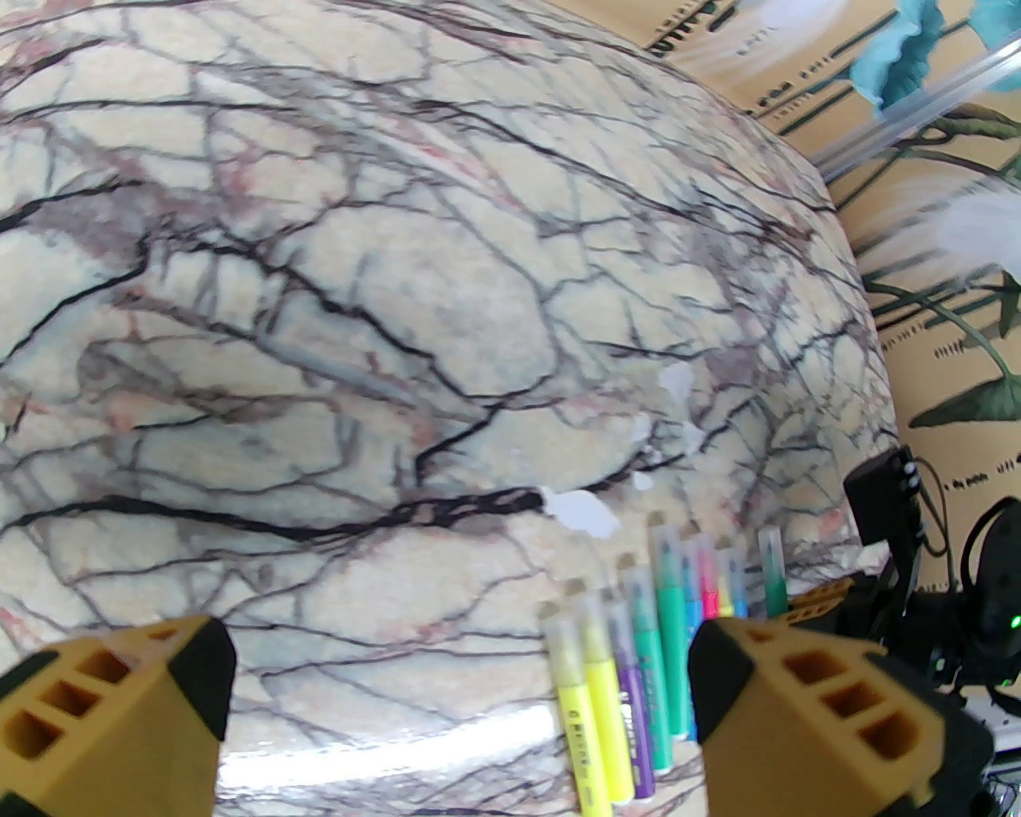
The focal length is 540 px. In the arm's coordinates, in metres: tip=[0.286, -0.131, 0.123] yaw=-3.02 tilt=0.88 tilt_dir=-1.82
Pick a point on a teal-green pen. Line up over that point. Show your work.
Teal-green pen: at (636, 580)
Where the gripper would land: (317, 597)
Error right in the picture ~ 0.161 m
Error up in the picture ~ 0.001 m
Picture right, in the arm's axes = (cos(yaw), sin(yaw)) = (cos(-3.02), sin(-3.02)) = (-0.993, -0.121)
Picture up, in the arm's axes = (-sin(yaw), cos(yaw)) = (0.121, -0.993)
Move = error right * picture right + error up * picture up = 0.161 * (-0.993, -0.121) + 0.001 * (0.121, -0.993) = (-0.160, -0.020) m
Goal = tip + move = (0.286, -0.131) + (-0.160, -0.020) = (0.126, -0.151) m
Length of the move = sqrt((-0.160)**2 + (-0.020)**2) = 0.161 m
Lined up before the move (within 0.02 m)? 0.161 >= 0.02, so no
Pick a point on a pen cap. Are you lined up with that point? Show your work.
Pen cap: at (561, 628)
Where the gripper would land: (317, 597)
Error right in the picture ~ 0.108 m
Error up in the picture ~ -0.017 m
Picture right, in the arm's axes = (cos(yaw), sin(yaw)) = (cos(-3.02), sin(-3.02)) = (-0.993, -0.121)
Picture up, in the arm's axes = (-sin(yaw), cos(yaw)) = (0.121, -0.993)
Move = error right * picture right + error up * picture up = 0.108 * (-0.993, -0.121) + (-0.017) * (0.121, -0.993) = (-0.109, 0.004) m
Goal = tip + move = (0.286, -0.131) + (-0.109, 0.004) = (0.177, -0.127) m
Length of the move = sqrt((-0.109)**2 + 0.004**2) = 0.109 m
Lined up (within 0.02 m)? 0.109 >= 0.02, so no
